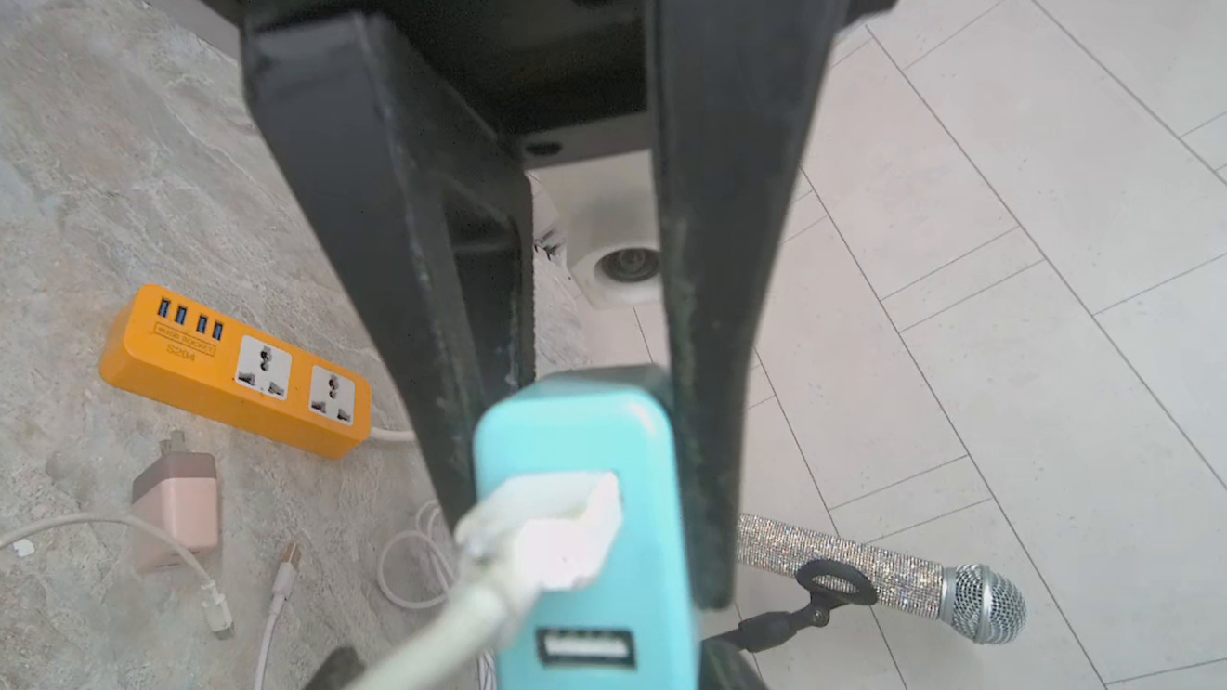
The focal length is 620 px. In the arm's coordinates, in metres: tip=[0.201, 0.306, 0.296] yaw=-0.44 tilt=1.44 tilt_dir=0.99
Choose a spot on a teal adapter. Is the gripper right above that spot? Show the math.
Teal adapter: pixel (648, 556)
Going straight down, the gripper lands at: (532, 672)
Error right in the picture: about -0.015 m (as if seen from straight overhead; perspective puts the point's pixel right of the landing spot)
Error up in the picture: about -0.003 m
Picture right, in the arm's axes = (cos(yaw), sin(yaw)) = (cos(-0.44), sin(-0.44)) = (0.905, -0.426)
Picture up, in the arm's axes = (-sin(yaw), cos(yaw)) = (0.426, 0.905)
Move = error right * picture right + error up * picture up = -0.015 * (0.905, -0.426) + (-0.003) * (0.426, 0.905) = (-0.015, 0.004) m
Goal = tip + move = (0.201, 0.306) + (-0.015, 0.004) = (0.186, 0.310) m
Length of the move = sqrt((-0.015)^2 + 0.004^2) = 0.016 m
Lined up (within 0.02 m)? 0.016 < 0.02, so yes
